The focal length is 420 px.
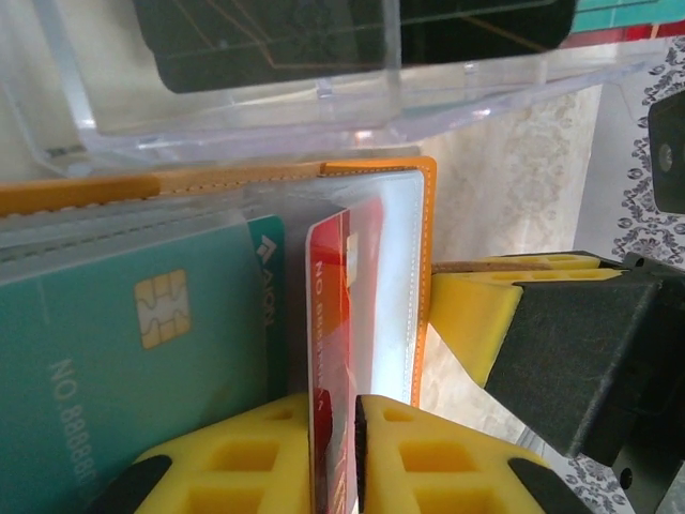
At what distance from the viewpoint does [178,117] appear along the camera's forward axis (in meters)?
0.07

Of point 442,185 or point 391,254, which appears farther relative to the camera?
point 442,185

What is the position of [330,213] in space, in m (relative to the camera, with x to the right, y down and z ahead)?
(-0.001, -0.010, 0.092)

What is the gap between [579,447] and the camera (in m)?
0.13

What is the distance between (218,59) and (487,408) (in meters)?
0.29

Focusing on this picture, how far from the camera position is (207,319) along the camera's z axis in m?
0.07

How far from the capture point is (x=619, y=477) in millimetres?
131

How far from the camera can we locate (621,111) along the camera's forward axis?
0.50 metres

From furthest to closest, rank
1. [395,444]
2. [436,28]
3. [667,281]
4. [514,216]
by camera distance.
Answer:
[514,216] → [667,281] → [395,444] → [436,28]

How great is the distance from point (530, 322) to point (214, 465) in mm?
100

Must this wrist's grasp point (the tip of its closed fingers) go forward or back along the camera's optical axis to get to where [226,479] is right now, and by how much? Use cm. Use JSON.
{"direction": "back", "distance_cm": 3.5}

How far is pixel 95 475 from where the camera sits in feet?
0.19

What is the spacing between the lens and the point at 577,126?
0.38 m

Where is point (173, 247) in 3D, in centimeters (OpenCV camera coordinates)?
(-2.4, -0.2, 6.2)

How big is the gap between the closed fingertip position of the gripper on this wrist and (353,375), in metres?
0.02

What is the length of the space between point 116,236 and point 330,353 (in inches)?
1.62

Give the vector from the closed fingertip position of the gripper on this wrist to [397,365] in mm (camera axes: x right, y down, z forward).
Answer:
(20, 1, 48)

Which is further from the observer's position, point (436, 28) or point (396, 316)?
point (396, 316)

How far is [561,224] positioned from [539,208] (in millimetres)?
106

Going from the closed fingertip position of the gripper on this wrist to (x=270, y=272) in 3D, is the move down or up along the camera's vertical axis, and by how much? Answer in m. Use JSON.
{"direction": "up", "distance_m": 0.032}

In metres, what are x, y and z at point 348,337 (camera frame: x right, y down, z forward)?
(0.003, 0.016, 0.087)

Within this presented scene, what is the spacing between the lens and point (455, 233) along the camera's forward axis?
185 millimetres

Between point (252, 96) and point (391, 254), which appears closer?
point (252, 96)

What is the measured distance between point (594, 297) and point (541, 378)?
0.098 feet

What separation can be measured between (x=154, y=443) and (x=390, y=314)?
8.0 cm

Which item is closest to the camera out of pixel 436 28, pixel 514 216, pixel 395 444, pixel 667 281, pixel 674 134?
pixel 436 28

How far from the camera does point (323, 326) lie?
0.07m
